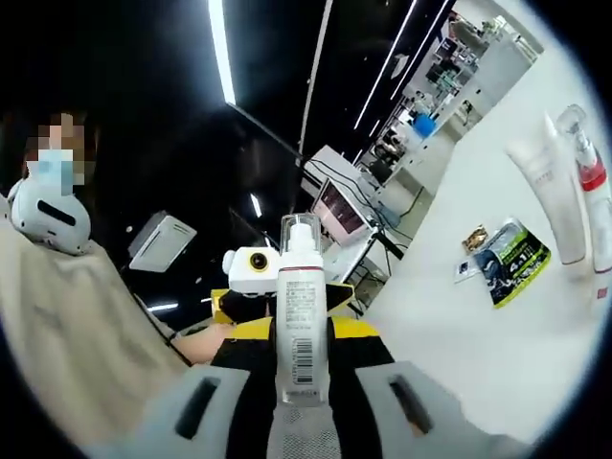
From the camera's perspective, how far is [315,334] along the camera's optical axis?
0.098m

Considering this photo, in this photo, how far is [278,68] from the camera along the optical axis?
2.010 m

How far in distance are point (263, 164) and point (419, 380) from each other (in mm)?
745

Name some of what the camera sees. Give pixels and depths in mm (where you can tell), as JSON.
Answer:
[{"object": "counter", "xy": [459, 326], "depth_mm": 214}, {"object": "pouch", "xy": [514, 261]}, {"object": "white pump bottle", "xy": [301, 312], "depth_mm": 103}, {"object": "white tube", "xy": [553, 196]}, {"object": "gold packet", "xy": [475, 238], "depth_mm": 311}]

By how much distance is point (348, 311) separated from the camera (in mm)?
1687

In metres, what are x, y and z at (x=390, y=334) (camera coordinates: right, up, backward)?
(0.182, -0.227, -0.365)

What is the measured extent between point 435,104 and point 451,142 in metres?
2.943

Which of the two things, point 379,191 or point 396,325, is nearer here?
point 396,325

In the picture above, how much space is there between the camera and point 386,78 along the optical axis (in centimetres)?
381.6

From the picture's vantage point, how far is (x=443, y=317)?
0.859ft

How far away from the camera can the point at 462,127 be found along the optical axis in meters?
2.108

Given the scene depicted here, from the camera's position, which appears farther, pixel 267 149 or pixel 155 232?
pixel 155 232

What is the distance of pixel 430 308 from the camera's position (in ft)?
1.033

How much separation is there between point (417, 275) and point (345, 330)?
0.458m

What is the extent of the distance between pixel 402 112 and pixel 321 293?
6.146 meters

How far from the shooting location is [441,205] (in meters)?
0.594

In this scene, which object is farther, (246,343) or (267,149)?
(267,149)

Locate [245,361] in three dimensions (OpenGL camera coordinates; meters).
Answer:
(-0.023, -0.051, -0.064)
